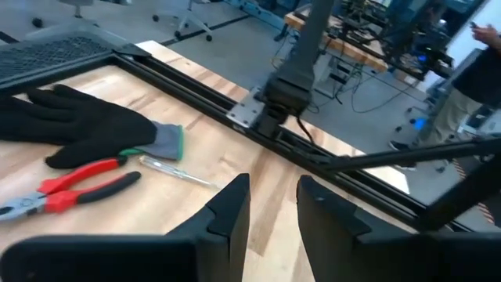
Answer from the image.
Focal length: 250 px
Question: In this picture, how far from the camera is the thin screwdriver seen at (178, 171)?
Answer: Around 15.6 inches

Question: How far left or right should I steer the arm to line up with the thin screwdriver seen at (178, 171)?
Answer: 5.0 inches to the left

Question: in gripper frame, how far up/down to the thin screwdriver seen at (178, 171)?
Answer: 4.8 inches down

